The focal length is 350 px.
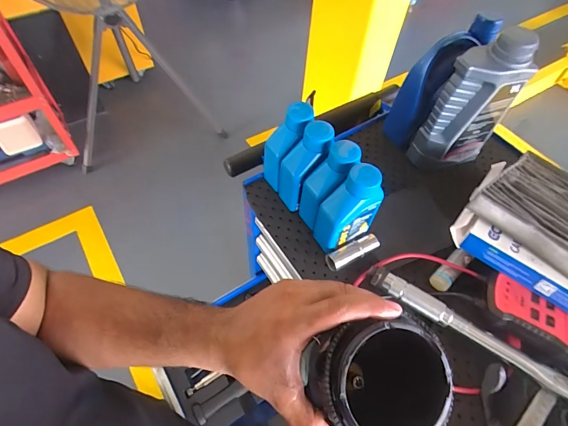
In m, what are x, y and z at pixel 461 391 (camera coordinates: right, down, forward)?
(0.214, 0.215, 0.432)

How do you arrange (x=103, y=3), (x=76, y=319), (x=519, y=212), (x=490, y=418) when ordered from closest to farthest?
(x=76, y=319)
(x=490, y=418)
(x=519, y=212)
(x=103, y=3)

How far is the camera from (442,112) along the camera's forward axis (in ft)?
1.815

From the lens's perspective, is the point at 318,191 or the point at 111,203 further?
the point at 111,203

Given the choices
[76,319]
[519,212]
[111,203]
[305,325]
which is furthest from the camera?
[111,203]

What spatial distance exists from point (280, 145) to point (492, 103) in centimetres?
32.7

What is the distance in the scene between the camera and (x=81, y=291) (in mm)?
360

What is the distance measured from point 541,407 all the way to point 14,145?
206.4cm

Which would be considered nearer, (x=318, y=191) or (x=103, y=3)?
(x=318, y=191)

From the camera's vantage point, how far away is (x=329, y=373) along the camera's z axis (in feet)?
0.832

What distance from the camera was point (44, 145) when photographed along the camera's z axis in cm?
170.4

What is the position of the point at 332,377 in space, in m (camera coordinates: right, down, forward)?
(0.034, 0.117, 0.252)

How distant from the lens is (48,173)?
1.855 metres

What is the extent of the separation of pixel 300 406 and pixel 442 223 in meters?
0.464

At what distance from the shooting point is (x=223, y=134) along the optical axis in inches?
80.91

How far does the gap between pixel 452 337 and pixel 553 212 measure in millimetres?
236

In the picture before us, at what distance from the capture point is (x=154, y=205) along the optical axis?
1950mm

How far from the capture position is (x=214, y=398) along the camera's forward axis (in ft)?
2.296

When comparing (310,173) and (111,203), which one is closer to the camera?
(310,173)

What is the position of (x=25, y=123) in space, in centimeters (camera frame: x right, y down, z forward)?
(-120.2, -41.8, 161.1)

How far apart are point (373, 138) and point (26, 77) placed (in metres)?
1.464

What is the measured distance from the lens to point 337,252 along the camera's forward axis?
503 mm

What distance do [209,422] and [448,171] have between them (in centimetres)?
65.0
